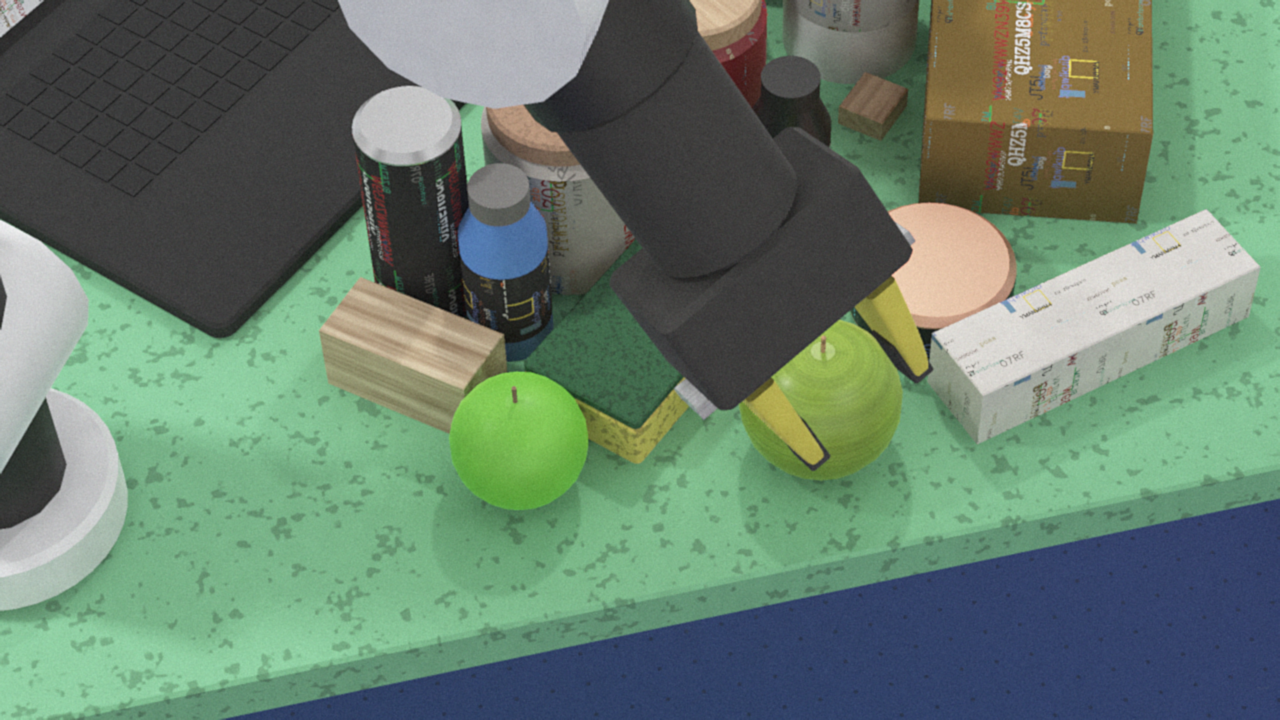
What's the as-the-crow-flies distance from the point at 219,438 to the point at 428,191?
A. 0.08 m B. 0.17 m

B

What depth would a depth sensor at the camera report for the bottle located at 506,260?
A. 0.33 m B. 0.52 m C. 1.32 m D. 0.83 m

C

How far is the box located at 1091,325 from me, looking through this camera?
A. 0.86 m B. 1.34 m

B

